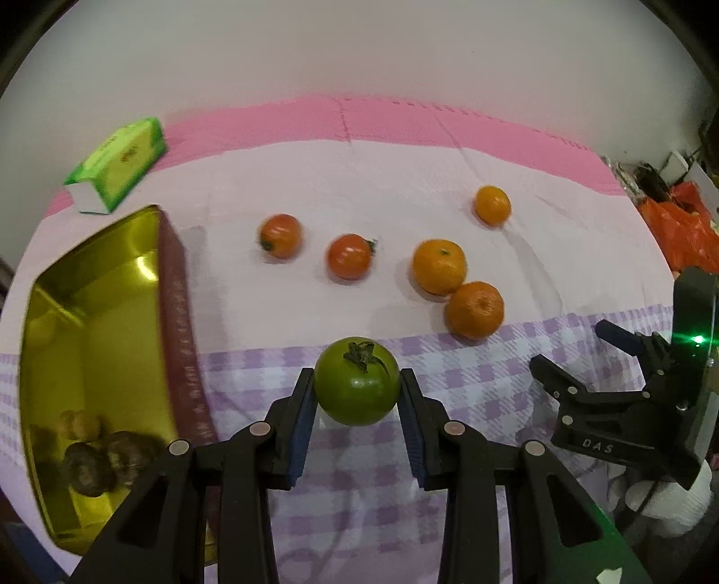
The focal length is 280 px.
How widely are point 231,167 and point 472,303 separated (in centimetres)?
27.2

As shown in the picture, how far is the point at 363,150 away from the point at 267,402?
0.889 feet

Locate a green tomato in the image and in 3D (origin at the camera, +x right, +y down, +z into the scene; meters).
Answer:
[357, 382], at (0.000, 0.028, 0.097)

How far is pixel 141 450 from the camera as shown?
0.114 metres

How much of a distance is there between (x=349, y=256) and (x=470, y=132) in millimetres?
329

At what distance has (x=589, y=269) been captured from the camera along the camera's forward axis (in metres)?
0.231

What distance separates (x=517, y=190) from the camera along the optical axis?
275 mm

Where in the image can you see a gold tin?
(90, 341)

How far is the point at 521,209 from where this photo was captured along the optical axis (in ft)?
0.839

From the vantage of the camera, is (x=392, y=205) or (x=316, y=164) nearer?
(x=392, y=205)

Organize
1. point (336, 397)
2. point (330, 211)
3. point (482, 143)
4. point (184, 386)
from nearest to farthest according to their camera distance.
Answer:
point (336, 397), point (184, 386), point (330, 211), point (482, 143)

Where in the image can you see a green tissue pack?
(117, 163)

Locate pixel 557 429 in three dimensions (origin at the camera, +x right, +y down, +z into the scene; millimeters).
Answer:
(112, 69, 113)

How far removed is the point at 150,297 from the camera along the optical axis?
0.568 ft

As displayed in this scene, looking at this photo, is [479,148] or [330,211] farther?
[479,148]

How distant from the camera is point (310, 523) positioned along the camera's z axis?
12.0 cm

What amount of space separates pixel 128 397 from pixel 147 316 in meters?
0.063

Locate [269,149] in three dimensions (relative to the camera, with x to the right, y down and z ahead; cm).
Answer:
(-10.1, -17.9, 27.1)

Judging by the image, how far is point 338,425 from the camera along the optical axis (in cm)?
15.0

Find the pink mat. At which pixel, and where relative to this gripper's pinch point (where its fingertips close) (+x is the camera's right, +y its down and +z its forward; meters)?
(404, 121), offset (0.067, -0.298, 0.198)

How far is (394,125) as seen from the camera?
12.51 inches
